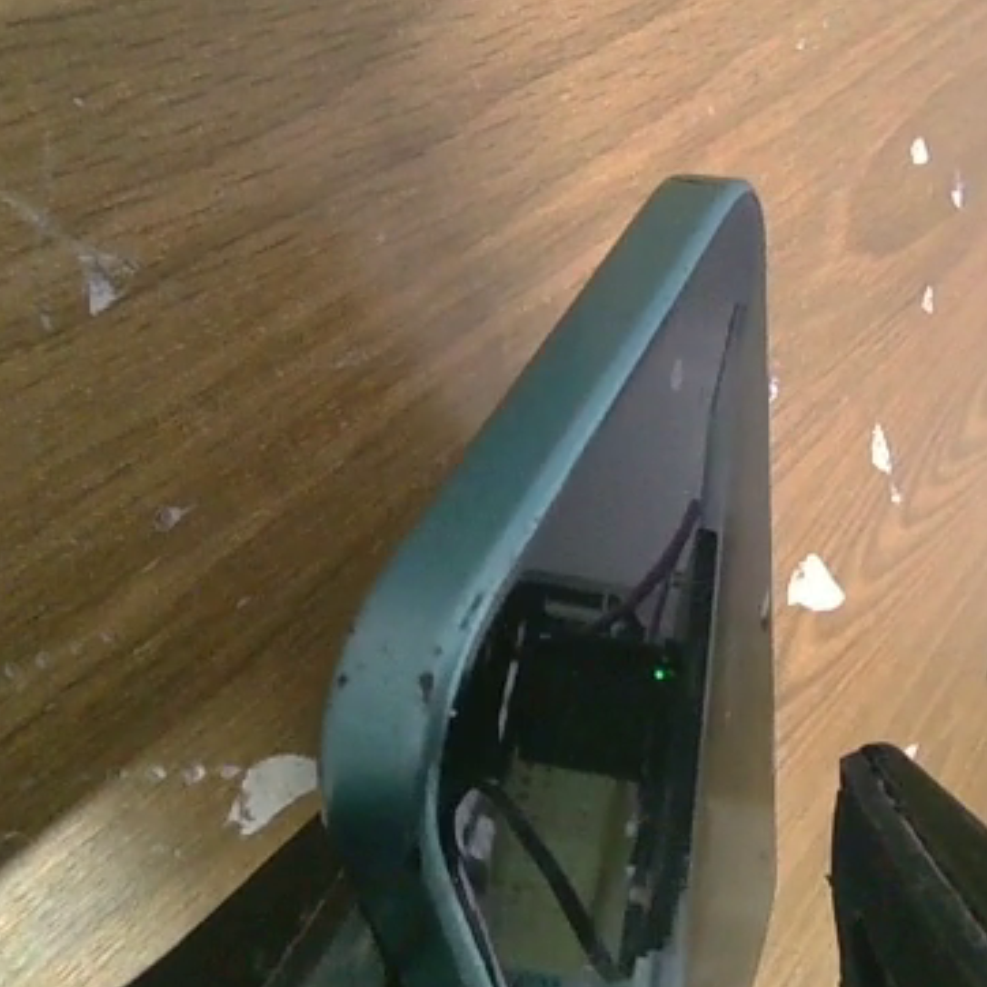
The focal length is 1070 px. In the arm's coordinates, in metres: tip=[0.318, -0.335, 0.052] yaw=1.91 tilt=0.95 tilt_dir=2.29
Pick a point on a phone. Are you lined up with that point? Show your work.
Phone: pixel (538, 963)
Spot straight below the gripper: (360, 711)
Error right in the image ≈ -0.019 m (measured parallel to the ground, though from here the point appears right of the landing spot)
Error up in the image ≈ -0.002 m
Image right, in the arm's axes = (cos(yaw), sin(yaw)) = (cos(1.91), sin(1.91)) = (-0.333, 0.943)
Image up, in the arm's axes = (-sin(yaw), cos(yaw)) = (-0.943, -0.333)
Move = error right * image right + error up * image up = -0.019 * (-0.333, 0.943) + (-0.002) * (-0.943, -0.333) = (0.008, -0.017) m
Target = tip + move = (0.318, -0.335) + (0.008, -0.017) = (0.326, -0.352) m
Distance to move = sqrt(0.008^2 + (-0.017)^2) = 0.019 m
Lined up (within 0.02 m)? 0.019 < 0.02, so yes
